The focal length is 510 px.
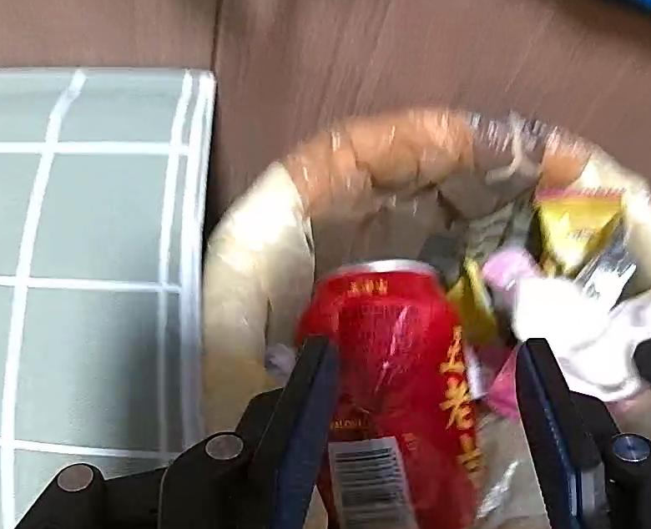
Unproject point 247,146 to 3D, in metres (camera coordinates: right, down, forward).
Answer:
(-0.039, -0.056, 0.242)

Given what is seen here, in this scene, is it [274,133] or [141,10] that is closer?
[141,10]

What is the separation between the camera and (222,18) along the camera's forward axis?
182 mm

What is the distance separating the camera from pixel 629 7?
0.17m

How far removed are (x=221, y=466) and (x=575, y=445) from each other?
0.06m

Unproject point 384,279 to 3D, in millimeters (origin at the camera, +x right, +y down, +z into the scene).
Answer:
(21, 6, 188)

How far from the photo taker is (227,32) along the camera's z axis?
0.615 ft

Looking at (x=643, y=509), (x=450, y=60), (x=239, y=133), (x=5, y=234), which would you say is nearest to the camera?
(x=643, y=509)

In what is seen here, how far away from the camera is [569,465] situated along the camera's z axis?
73 mm

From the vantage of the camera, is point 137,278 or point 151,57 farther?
point 151,57

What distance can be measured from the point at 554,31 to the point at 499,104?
1.92 inches

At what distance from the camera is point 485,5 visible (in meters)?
0.18

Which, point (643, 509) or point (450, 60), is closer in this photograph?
point (643, 509)

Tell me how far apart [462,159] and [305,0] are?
101 millimetres

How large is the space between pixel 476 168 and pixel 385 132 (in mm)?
47

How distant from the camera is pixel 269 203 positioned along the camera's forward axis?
0.19m

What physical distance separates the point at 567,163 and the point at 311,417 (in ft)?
0.61

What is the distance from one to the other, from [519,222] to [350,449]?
0.14m

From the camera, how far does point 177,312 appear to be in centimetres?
15.3

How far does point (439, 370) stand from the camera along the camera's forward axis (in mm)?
177

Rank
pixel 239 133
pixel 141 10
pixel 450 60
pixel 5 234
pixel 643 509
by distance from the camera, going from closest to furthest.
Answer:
1. pixel 643 509
2. pixel 5 234
3. pixel 141 10
4. pixel 450 60
5. pixel 239 133

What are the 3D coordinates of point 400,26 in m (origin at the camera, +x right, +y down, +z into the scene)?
(0.028, -0.096, 0.191)

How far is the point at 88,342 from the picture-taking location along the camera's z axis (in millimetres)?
141
